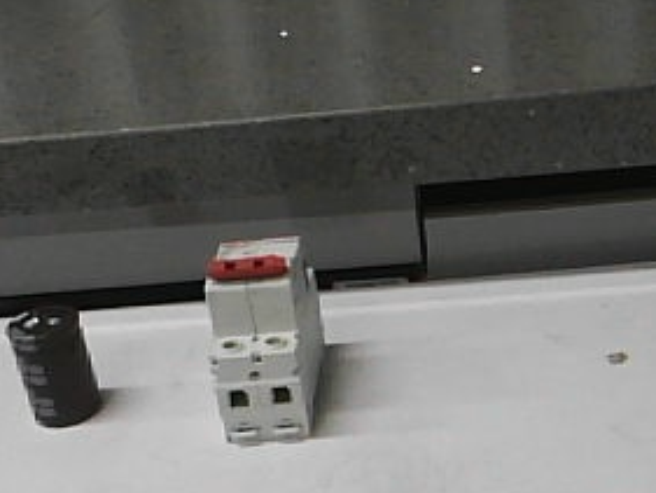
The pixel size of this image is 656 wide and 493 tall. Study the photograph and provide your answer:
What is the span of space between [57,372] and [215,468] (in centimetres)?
8.3

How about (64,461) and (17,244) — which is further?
(17,244)

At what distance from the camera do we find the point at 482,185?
0.573 metres

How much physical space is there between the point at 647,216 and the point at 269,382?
216 millimetres

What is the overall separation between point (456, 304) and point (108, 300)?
0.607 ft

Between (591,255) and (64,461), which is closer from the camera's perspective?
(64,461)

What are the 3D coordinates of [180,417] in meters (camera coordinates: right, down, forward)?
(-0.063, 0.073, 0.492)

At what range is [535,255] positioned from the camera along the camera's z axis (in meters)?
0.570

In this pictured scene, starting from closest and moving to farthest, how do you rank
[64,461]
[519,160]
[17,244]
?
[64,461]
[519,160]
[17,244]

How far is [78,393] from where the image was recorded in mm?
494

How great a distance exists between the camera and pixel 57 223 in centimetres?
58.9

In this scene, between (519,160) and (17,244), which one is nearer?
(519,160)

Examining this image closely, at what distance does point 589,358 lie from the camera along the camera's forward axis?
490 millimetres

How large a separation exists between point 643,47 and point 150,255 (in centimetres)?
26.5

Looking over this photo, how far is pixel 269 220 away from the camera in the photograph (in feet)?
1.883

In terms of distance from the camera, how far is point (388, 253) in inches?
22.67

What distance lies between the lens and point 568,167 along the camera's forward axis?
534mm

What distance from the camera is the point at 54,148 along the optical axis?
55.7 centimetres

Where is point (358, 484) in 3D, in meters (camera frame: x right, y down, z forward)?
(0.011, 0.091, 0.432)

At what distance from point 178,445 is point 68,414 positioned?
54 mm

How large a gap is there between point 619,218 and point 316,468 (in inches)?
8.29

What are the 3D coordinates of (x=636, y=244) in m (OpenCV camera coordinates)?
(0.152, -0.001, 0.563)

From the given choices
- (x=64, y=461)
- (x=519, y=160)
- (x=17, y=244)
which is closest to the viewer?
(x=64, y=461)
